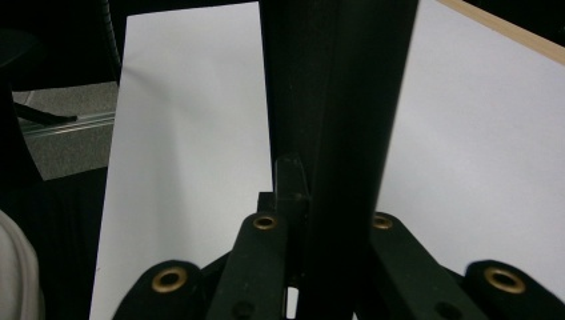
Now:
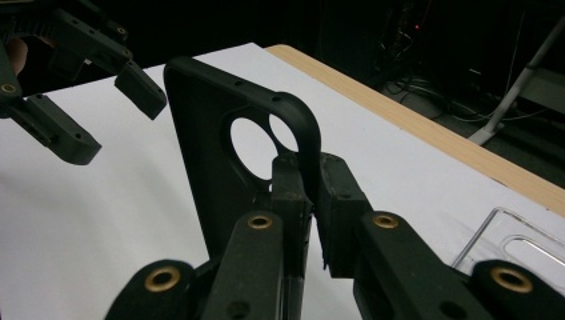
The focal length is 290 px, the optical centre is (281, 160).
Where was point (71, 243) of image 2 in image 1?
[180, 150]
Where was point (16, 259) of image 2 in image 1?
[129, 152]
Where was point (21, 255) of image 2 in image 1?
[134, 149]
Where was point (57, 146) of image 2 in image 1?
moved
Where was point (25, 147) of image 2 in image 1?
[160, 52]
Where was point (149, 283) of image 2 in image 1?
on the gripper
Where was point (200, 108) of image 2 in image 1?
moved
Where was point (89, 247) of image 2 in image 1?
[198, 160]
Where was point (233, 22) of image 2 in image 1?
out of view
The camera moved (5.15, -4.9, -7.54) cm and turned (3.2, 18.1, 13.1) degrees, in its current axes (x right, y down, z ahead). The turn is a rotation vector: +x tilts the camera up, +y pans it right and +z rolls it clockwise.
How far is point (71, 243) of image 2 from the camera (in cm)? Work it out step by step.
In image 1: (180, 150)
Lens distortion: small
Without the rotation = (180, 150) rotated by (-3.2, -18.1, -13.1) degrees = (63, 205)
Disparity in y = 205 − 243 = -38 px
Pixels from centre = 205 − 160 = 45 px
Depth = (focal length × move down − pixels from centre × move ahead) ÷ disparity = (290 × (-4.9) − 45 × (-7.54)) ÷ (-38) = (-1421 − (-339.3)) ÷ (-38) = -1081.7 ÷ (-38) = 28.5 cm
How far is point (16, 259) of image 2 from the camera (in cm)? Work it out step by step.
In image 1: (129, 152)
Lens distortion: small
Without the rotation = (129, 152) rotated by (-3.2, -18.1, -13.1) degrees = (-12, 225)
Disparity in y = 225 − 259 = -34 px
Pixels from centre = 225 − 160 = 65 px
Depth = (focal length × move down − pixels from centre × move ahead) ÷ disparity = (290 × (-4.9) − 65 × (-7.54)) ÷ (-34) = (-1421 − (-490.1)) ÷ (-34) = -930.9 ÷ (-34) = 27.4 cm
